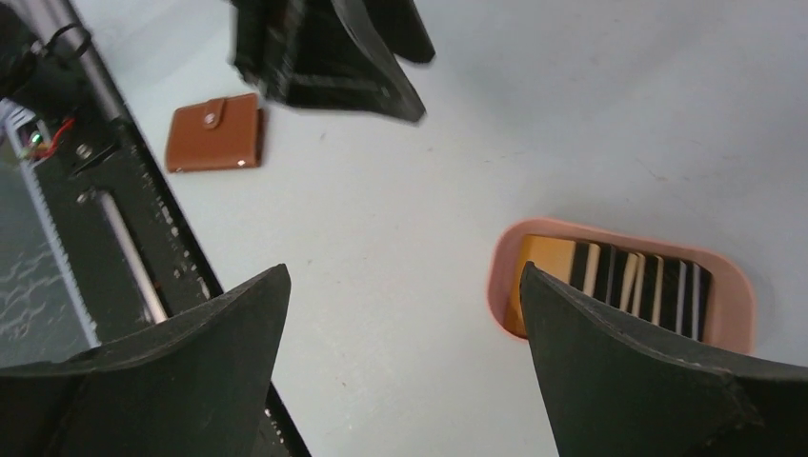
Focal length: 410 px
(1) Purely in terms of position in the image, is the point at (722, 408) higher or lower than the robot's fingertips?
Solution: lower
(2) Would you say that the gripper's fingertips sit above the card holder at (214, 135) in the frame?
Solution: no
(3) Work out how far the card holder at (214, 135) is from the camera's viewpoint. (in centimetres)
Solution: 43.7 centimetres
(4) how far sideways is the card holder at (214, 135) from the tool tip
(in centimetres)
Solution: left by 20.3 centimetres
